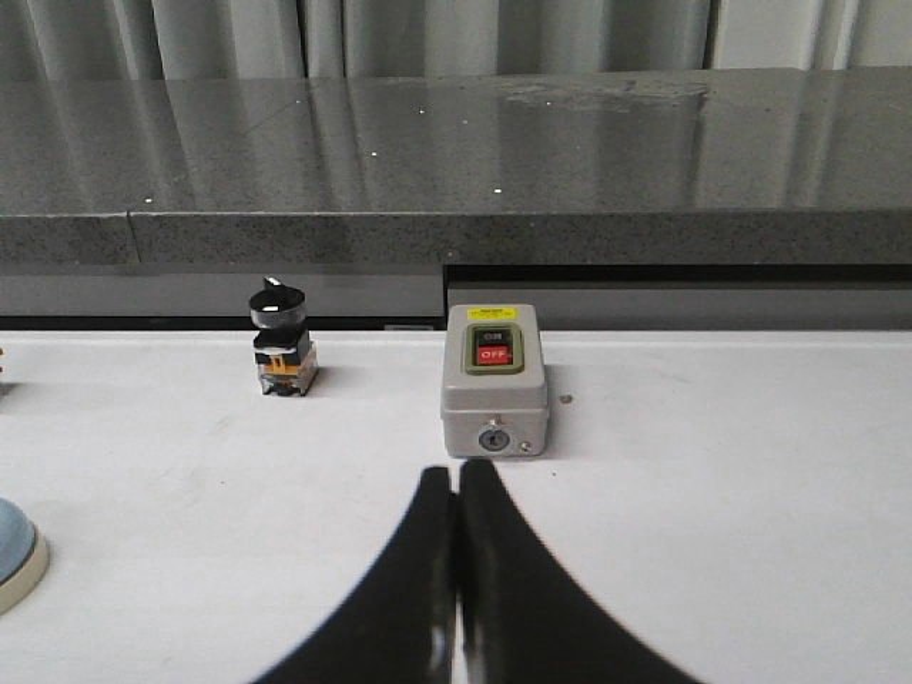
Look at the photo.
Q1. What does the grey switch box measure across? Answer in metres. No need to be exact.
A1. ~0.06 metres

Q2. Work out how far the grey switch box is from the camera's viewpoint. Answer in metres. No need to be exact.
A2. ~0.37 metres

